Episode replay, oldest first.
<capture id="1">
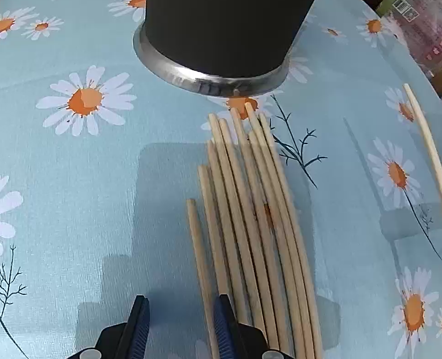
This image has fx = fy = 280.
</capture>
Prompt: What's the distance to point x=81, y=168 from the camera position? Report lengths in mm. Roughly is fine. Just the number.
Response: 140

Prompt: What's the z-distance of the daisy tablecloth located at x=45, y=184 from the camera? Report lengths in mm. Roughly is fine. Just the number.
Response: 131

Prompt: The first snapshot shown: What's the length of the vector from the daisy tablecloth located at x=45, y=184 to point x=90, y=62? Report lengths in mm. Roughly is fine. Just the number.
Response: 98

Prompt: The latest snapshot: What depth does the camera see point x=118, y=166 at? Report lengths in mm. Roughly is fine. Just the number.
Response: 146

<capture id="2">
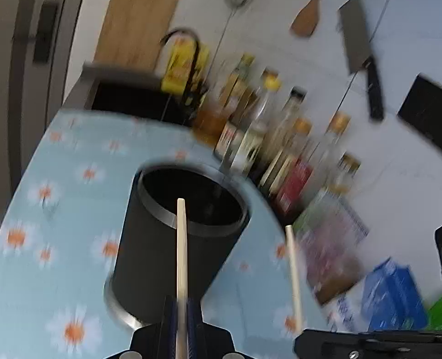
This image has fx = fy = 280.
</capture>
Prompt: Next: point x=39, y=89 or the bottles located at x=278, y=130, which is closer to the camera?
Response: bottles located at x=278, y=130

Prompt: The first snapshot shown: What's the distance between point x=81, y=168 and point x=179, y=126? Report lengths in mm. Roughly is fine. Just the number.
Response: 62

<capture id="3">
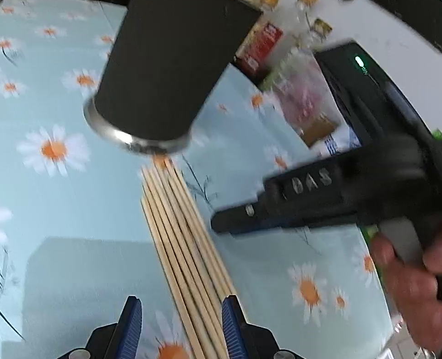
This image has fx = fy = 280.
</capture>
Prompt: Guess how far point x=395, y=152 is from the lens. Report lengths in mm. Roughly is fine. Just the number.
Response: 109

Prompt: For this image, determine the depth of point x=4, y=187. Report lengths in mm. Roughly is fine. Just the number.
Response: 159

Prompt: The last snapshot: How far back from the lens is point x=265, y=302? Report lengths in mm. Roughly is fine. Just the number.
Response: 213

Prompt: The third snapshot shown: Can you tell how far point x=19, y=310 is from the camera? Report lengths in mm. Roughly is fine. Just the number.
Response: 115

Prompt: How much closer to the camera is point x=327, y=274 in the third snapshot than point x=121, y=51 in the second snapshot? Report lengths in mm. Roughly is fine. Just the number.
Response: 753

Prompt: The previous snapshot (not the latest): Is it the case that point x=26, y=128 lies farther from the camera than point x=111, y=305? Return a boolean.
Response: true

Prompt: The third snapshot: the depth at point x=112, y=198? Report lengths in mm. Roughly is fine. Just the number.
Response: 205

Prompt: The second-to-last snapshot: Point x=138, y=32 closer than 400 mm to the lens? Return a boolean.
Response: false

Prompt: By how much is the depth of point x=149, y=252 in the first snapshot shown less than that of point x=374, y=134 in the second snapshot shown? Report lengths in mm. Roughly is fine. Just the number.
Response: 320

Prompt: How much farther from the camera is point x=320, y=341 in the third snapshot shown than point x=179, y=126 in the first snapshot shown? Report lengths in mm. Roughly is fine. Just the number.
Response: 50

